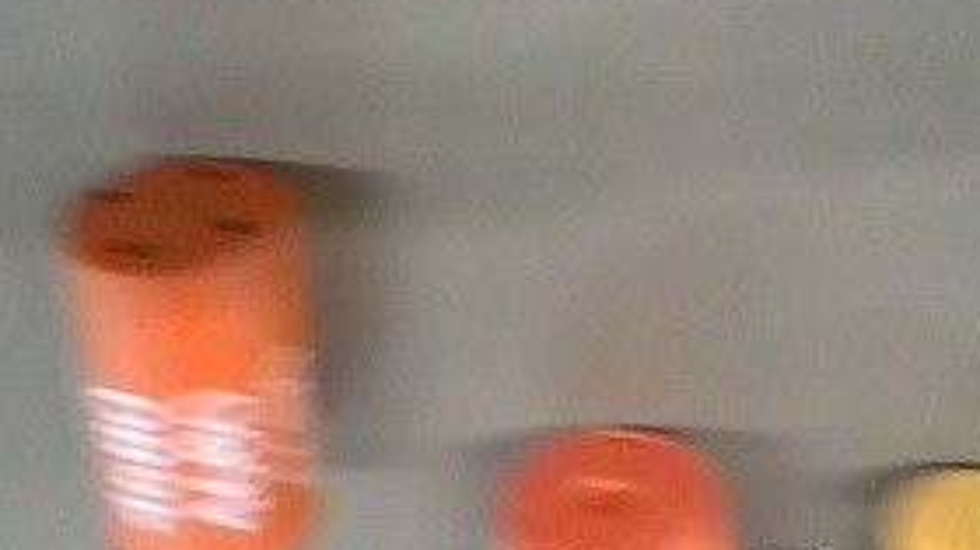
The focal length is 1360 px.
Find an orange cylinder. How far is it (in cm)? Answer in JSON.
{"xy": [180, 253], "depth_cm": 25.7}
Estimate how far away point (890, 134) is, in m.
0.266
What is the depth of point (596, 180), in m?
0.277
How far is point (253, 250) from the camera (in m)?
0.256
